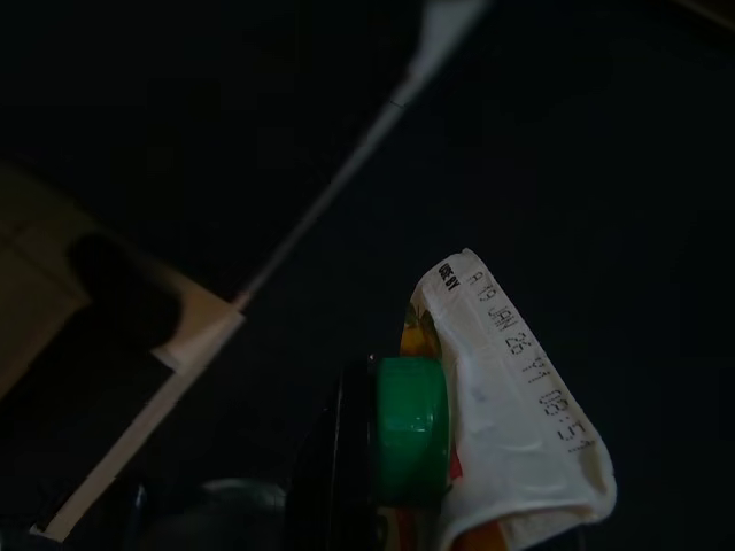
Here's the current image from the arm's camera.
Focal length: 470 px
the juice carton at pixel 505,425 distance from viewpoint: 7.4cm
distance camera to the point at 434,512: 7.8cm
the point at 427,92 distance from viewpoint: 81.2cm
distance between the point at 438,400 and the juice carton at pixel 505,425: 1.4cm
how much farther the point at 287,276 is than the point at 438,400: 64.2cm
